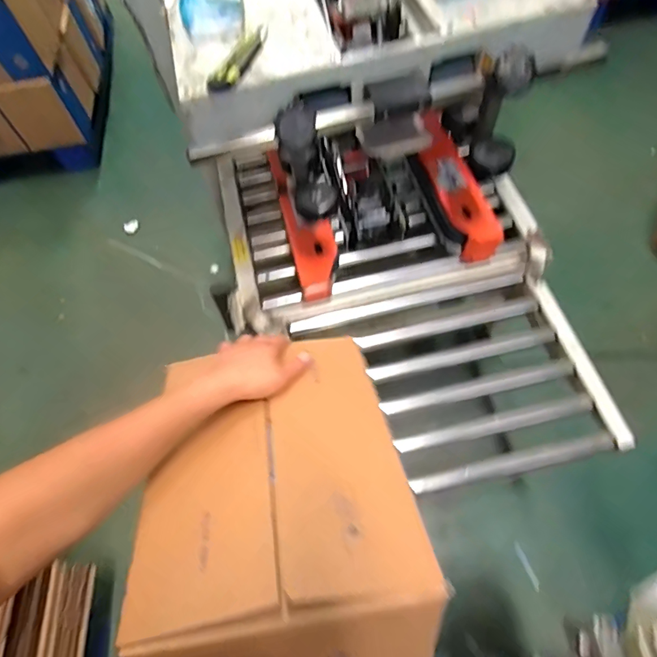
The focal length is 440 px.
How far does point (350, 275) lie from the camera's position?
96.5 centimetres

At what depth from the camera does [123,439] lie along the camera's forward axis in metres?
0.360

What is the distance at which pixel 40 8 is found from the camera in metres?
1.559

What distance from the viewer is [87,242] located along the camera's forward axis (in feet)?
5.829

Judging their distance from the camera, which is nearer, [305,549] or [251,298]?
[305,549]

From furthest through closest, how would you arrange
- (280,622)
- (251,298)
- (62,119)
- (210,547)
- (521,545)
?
(62,119) → (521,545) → (251,298) → (210,547) → (280,622)

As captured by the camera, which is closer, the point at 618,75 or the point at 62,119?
the point at 62,119

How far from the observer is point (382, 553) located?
0.343 metres

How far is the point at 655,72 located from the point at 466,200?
5.887ft

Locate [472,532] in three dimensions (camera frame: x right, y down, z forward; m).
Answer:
(0.385, 0.547, 1.185)

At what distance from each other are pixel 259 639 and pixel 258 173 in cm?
105.7

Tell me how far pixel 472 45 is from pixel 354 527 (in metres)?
0.734

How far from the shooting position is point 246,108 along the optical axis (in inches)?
27.14

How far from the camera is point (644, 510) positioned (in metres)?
1.291

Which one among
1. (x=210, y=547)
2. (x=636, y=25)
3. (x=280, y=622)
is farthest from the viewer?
(x=636, y=25)

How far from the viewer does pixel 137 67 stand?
1.926 m

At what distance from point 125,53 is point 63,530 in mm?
2468

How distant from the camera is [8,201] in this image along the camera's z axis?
185.2cm

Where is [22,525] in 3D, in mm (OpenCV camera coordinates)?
(-217, 140, 299)

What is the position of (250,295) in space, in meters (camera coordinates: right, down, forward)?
(-0.173, -0.072, 0.959)

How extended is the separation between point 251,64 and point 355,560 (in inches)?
27.91

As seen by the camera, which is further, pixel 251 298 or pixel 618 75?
pixel 618 75

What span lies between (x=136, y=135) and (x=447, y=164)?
1448 millimetres
